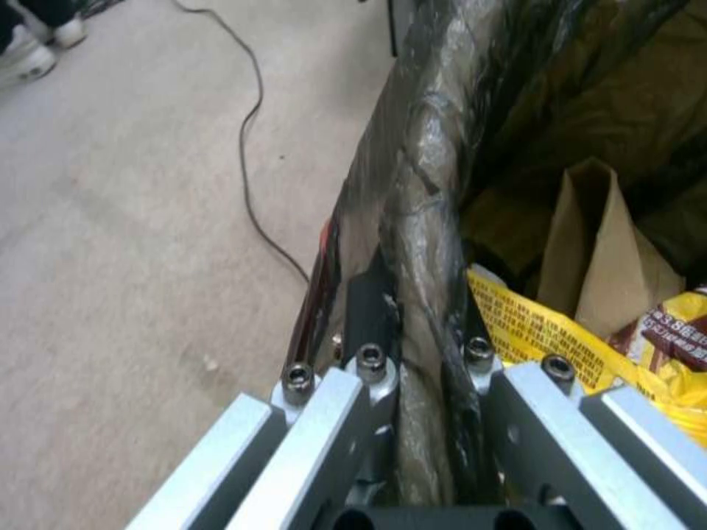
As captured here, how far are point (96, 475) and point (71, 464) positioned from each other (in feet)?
0.176

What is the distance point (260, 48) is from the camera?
3.742 feet

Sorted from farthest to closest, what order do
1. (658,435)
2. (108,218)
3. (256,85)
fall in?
(256,85) → (108,218) → (658,435)

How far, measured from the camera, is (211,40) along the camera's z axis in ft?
4.097

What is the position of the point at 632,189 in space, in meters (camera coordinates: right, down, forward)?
(0.186, -0.041, 0.244)

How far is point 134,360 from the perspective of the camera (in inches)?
24.87

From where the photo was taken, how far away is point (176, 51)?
4.113 ft

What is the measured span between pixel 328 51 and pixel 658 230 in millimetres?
962

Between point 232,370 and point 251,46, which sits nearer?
point 232,370

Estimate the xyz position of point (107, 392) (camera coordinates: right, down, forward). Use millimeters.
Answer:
(-420, 155, 608)

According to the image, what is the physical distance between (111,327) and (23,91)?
1153 millimetres

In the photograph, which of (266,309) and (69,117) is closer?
(266,309)

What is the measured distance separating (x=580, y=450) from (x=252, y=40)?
1.314m

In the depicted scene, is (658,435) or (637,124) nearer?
(658,435)

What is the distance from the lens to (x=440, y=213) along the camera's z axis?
0.365 ft

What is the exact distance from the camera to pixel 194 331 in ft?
2.099

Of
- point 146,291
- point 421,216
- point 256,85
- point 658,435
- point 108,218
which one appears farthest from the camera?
point 256,85

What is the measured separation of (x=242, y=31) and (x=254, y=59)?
7.65 inches

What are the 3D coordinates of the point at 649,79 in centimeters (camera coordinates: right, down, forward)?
(16.2, -7.9, 20.1)

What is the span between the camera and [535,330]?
0.693ft

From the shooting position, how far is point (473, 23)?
0.422 feet

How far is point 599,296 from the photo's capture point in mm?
237

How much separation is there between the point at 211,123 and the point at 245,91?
0.400 ft
